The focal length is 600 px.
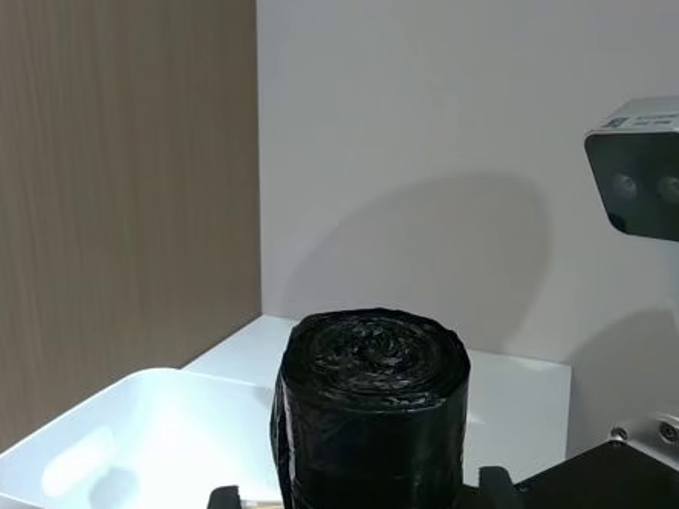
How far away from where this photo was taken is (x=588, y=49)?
0.742 m

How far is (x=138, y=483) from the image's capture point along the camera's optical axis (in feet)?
1.742

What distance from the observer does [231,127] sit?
866 millimetres

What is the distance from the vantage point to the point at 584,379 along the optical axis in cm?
84.1

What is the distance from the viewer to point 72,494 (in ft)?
1.526

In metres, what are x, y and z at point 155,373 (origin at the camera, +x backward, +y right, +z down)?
(-0.544, -0.168, 0.109)

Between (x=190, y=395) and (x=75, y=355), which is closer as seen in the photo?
(x=190, y=395)

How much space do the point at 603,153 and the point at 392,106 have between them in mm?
655

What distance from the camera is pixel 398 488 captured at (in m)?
0.135

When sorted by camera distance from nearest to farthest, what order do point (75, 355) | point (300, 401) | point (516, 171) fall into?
point (300, 401), point (75, 355), point (516, 171)

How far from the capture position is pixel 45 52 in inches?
22.28

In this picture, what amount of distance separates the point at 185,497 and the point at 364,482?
460mm

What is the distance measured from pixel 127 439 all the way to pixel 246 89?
1.785ft

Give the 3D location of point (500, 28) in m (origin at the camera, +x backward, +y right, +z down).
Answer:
(-0.771, 0.202, -0.283)

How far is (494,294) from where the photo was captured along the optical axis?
2.813 ft

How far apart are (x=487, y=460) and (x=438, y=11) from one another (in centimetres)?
55.7

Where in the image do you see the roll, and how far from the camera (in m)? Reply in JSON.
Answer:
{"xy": [372, 466], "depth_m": 0.132}

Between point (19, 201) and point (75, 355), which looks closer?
point (19, 201)
